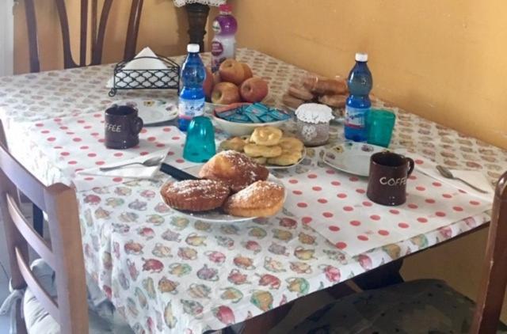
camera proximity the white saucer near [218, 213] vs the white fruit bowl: The white saucer
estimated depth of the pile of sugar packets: 2.23 meters
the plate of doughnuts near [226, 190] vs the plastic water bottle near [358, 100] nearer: The plate of doughnuts
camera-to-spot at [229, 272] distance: 1.72 meters
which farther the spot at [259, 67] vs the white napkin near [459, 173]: The spot at [259, 67]
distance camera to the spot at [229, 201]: 1.86 meters
